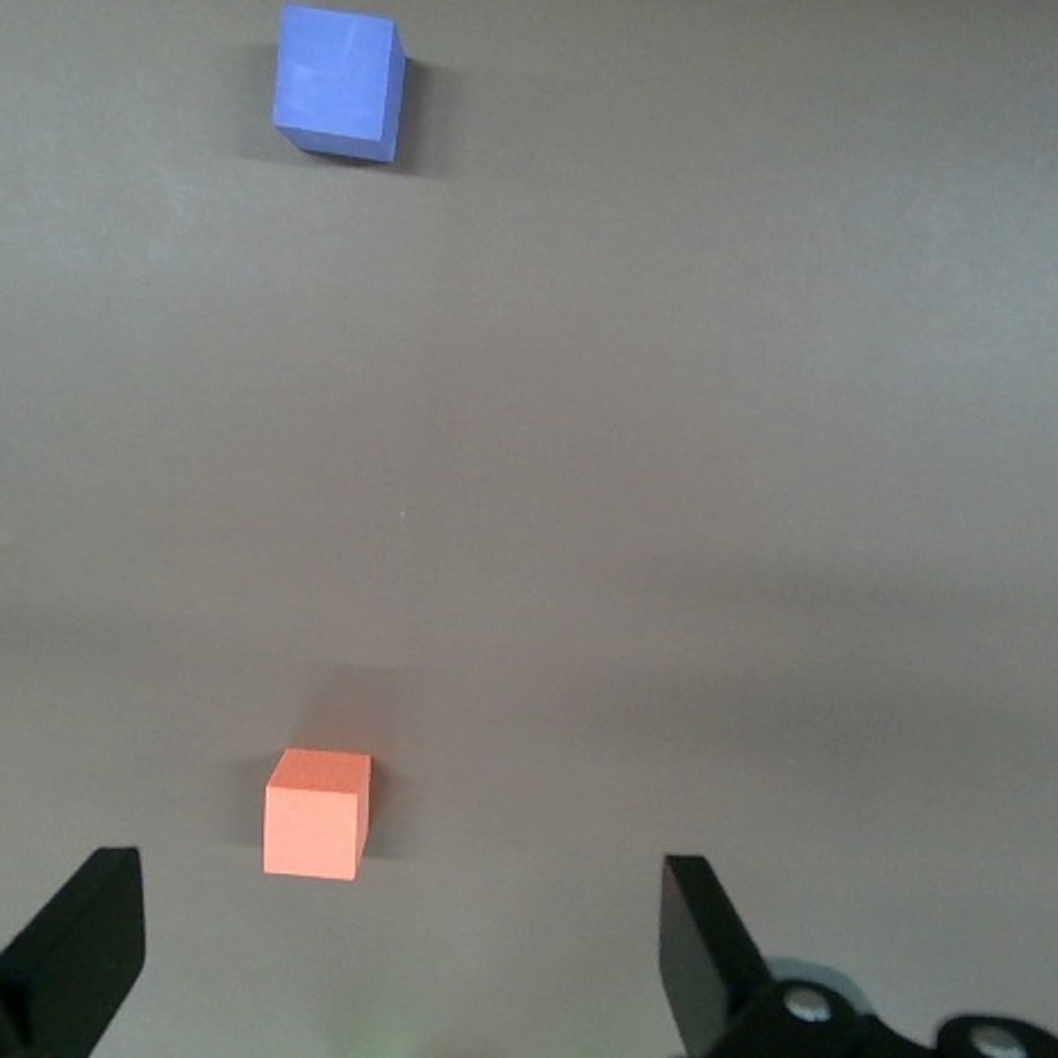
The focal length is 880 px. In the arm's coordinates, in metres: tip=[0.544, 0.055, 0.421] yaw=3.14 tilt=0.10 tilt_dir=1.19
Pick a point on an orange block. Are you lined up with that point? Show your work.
Orange block: pixel (317, 795)
Where the gripper would land: (468, 505)
Error right in the image ≈ -0.099 m
Error up in the image ≈ -0.180 m
Image right, in the arm's axes = (cos(yaw), sin(yaw)) = (cos(3.14), sin(3.14)) = (-1.000, 0.002)
Image up, in the arm's axes = (-sin(yaw), cos(yaw)) = (-0.002, -1.000)
Move = error right × image right + error up × image up = -0.099 × (-1.000, 0.002) + (-0.180) × (-0.002, -1.000) = (0.099, 0.180) m
Goal = tip + move = (0.544, 0.055) + (0.099, 0.180) = (0.643, 0.235) m
Distance to move = √(0.099² + 0.180²) = 0.205 m
Lined up (within 0.02 m)? 0.205 ≥ 0.02, so no
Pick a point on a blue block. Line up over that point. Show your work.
Blue block: pixel (342, 58)
Where the gripper would land: (468, 505)
Error right in the image ≈ -0.061 m
Error up in the image ≈ 0.251 m
Image right, in the arm's axes = (cos(yaw), sin(yaw)) = (cos(3.14), sin(3.14)) = (-1.000, 0.002)
Image up, in the arm's axes = (-sin(yaw), cos(yaw)) = (-0.002, -1.000)
Move = error right × image right + error up × image up = -0.061 × (-1.000, 0.002) + 0.251 × (-0.002, -1.000) = (0.060, -0.251) m
Goal = tip + move = (0.544, 0.055) + (0.060, -0.251) = (0.604, -0.196) m
Distance to move = √(0.060² + (-0.251)²) = 0.258 m
Lined up before moving (within 0.02 m)? 0.258 ≥ 0.02, so no
